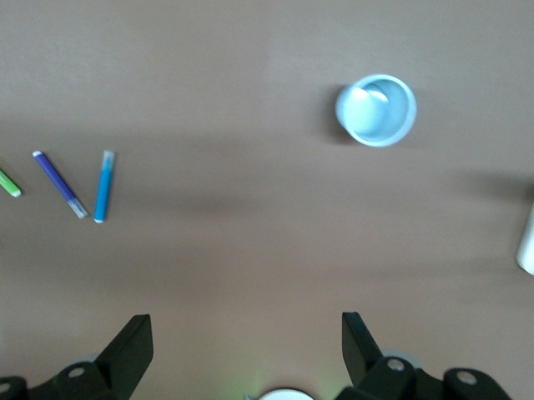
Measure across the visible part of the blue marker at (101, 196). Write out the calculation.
Real span ≈ 13.3 cm
Edge pixels: (98, 223), (109, 150)
Apparent span = √((109 - 98)² + (223 - 150)²) = 74 px
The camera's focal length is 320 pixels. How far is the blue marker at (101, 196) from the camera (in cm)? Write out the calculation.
Distance = focal length · real span / apparent span = 320 · 13.3 / 74 = 57.5 cm
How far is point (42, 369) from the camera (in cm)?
69.9
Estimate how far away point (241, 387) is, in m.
0.69
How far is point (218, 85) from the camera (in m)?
0.51
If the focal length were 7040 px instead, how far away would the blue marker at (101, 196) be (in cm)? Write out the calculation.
Distance = focal length · real span / apparent span = 7040 · 13.3 / 74 = 1265.3 cm
